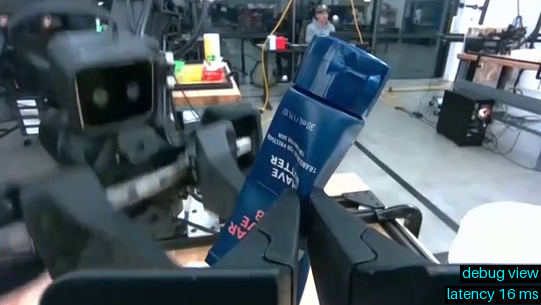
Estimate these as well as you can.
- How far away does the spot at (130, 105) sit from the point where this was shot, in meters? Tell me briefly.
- That's 0.179 m.
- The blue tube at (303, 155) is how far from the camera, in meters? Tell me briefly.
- Its depth is about 0.103 m.
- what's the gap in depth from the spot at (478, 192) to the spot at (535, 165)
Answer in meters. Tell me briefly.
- 0.358 m more distance.
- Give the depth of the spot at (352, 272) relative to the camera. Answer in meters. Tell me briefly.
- 0.060 m.
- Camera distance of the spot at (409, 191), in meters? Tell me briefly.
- Roughly 2.326 m from the viewpoint.
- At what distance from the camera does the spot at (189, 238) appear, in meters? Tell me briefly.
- Estimated at 0.485 m.
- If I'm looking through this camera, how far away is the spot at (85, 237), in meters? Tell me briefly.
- About 0.133 m from the camera.
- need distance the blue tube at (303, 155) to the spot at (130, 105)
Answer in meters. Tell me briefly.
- approx 0.123 m
